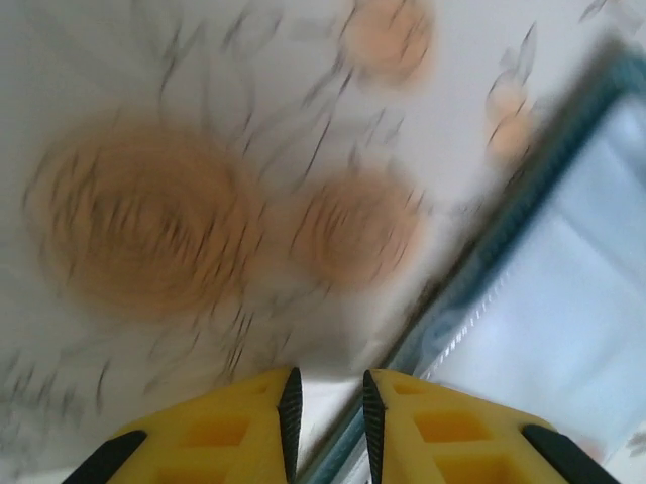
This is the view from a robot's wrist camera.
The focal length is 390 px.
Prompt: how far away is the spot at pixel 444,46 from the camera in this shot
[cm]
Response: 8.0

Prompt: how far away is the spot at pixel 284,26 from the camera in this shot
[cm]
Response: 7.0

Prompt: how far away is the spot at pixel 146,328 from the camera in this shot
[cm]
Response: 7.9

